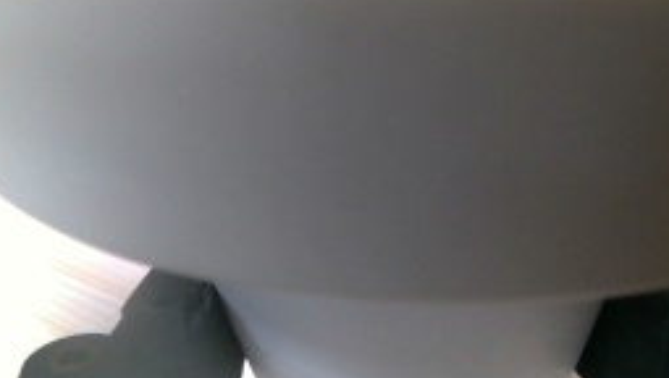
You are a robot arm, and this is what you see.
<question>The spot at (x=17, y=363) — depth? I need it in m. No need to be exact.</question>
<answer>0.25 m</answer>
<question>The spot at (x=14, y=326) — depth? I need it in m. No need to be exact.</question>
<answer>0.27 m</answer>
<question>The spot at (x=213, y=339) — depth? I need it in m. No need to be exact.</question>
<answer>0.08 m</answer>
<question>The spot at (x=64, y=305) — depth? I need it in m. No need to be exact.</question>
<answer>0.28 m</answer>
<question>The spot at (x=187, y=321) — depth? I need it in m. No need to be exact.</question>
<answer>0.07 m</answer>
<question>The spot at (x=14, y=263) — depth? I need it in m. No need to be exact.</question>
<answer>0.31 m</answer>
